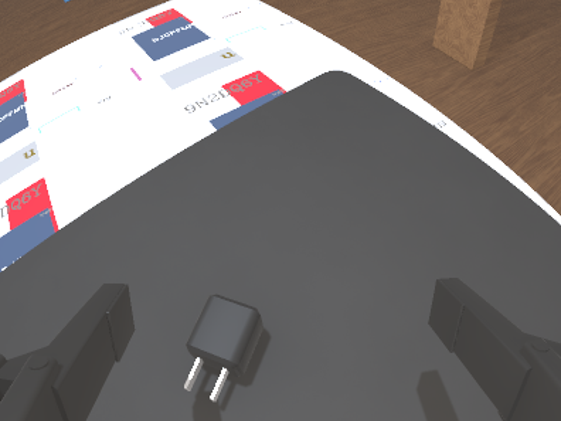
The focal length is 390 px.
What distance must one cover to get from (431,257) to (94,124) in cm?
26.7

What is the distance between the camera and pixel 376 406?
0.517 feet

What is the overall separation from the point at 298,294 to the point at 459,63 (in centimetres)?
155.1

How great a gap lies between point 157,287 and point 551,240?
236mm

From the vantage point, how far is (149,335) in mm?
182

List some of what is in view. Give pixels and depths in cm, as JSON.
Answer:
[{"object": "charger", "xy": [224, 339], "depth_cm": 15.6}]

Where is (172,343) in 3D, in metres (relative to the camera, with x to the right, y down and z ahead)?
(-0.053, 0.065, 0.179)

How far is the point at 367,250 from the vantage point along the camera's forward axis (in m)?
0.206

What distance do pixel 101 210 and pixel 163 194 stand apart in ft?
0.140

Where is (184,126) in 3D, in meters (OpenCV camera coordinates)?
(-0.069, -0.062, 0.276)

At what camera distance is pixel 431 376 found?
164 millimetres

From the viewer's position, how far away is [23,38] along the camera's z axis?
6.203 ft

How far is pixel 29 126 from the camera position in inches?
11.71

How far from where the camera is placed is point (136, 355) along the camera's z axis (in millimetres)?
176

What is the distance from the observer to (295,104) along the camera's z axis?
0.282 metres
